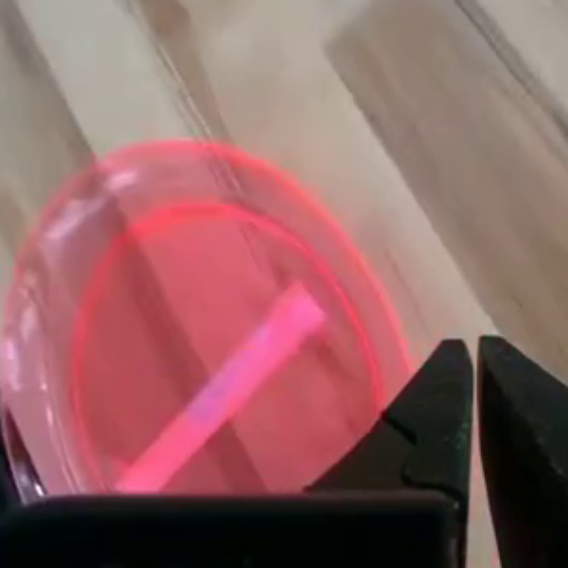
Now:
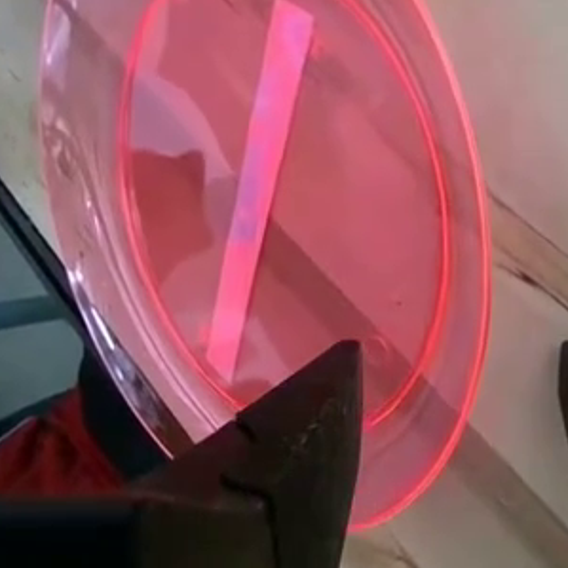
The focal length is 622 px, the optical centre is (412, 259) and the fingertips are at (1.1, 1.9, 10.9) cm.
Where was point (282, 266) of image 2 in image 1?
[224, 456]
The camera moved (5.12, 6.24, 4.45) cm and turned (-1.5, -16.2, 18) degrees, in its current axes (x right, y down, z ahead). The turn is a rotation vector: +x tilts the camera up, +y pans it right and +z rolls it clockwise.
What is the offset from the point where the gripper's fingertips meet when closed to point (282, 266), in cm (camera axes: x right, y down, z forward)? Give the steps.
In image 1: (224, 456)
Lens distortion: small
Without the rotation = (224, 456) rotated by (1.5, 16.2, -18) degrees = (467, 452)
Disparity in y = 452 - 266 = 186 px
Pixels from centre = 452 - 259 = 193 px
Depth = (focal length * move down - pixels from centre * move ahead) / disparity = (622 * 6.24 - 193 * 4.45) / 186 = (3881.28 - 858.85) / 186 = 3022.43 / 186 = 16.2 cm
Right of the camera = (x - centre x) * depth / focal length = (282 - 412) * 16.2 / 622 = -3.4 cm
Down from the camera = (y - centre y) * depth / focal length = (266 - 259) * 16.2 / 622 = 0.2 cm
From the fingertips = (right, down, depth) - fingertips = (-3.4, 0.2, 16.2) - (1.1, 1.9, 10.9) = (-4.5, -1.7, 5.3) cm
Between the fingers? no
